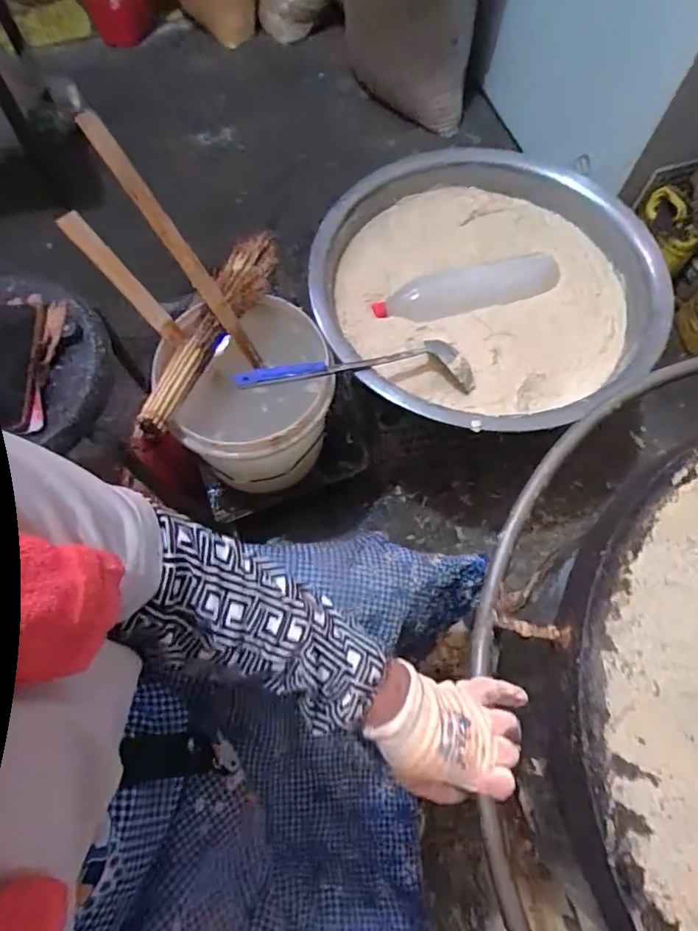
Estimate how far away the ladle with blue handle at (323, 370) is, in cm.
75.1
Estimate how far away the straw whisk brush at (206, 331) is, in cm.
77.1
